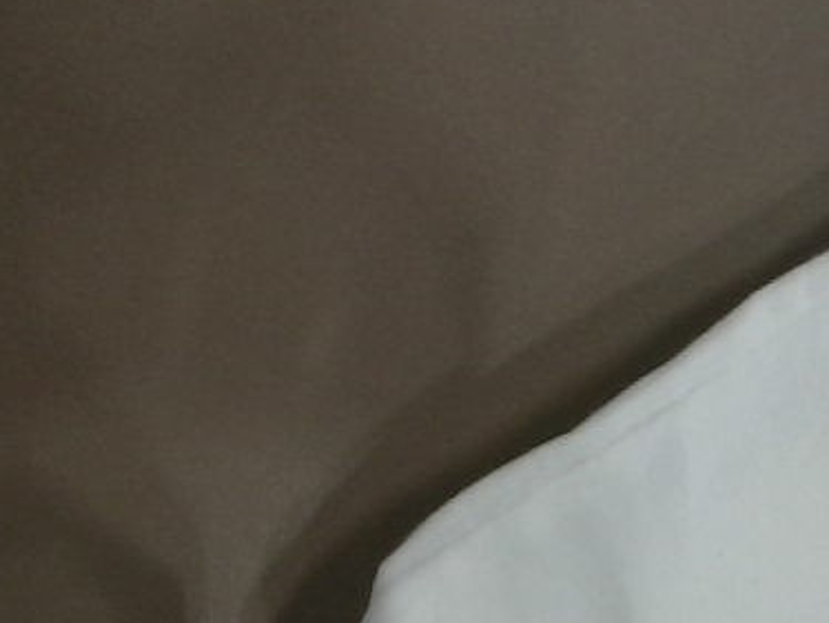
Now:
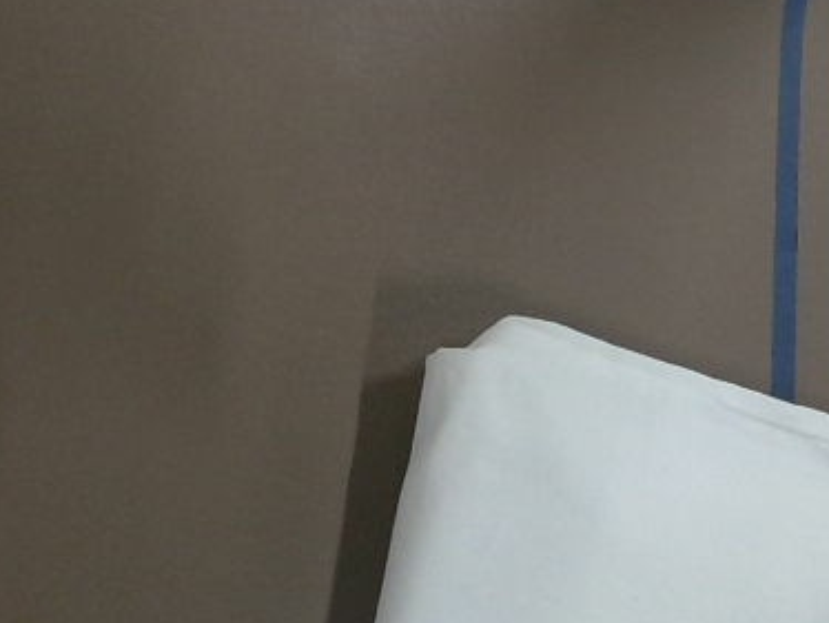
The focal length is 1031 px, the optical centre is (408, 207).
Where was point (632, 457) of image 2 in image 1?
out of view
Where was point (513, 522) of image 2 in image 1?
out of view
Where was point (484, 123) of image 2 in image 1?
out of view
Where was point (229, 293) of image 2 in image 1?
out of view
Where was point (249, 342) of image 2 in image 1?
out of view
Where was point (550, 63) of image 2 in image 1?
out of view
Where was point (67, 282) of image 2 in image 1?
out of view
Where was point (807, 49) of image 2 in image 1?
out of view
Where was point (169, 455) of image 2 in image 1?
out of view
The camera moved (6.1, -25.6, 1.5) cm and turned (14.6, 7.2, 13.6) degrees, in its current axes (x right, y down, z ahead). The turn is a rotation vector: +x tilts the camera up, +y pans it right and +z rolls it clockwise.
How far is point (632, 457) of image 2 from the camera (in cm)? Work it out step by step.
Same point in image 1: out of view, so can't triangulate
Depth by eye ~ 28.3 cm
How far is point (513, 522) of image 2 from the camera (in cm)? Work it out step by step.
Same point in image 1: out of view, so can't triangulate
Depth by eye ~ 26.3 cm
